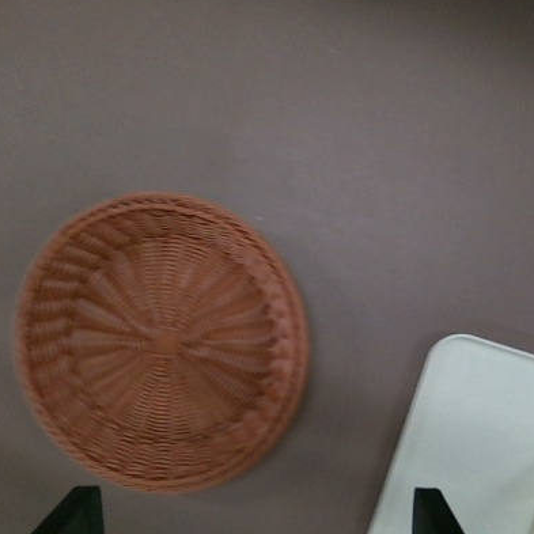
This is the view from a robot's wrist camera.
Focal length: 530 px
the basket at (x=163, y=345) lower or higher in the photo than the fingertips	Higher.
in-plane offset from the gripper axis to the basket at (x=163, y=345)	130 millimeters to the left / 34 millimeters down.
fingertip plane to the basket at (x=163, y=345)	391 millimeters.
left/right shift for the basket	130 millimeters to the left.
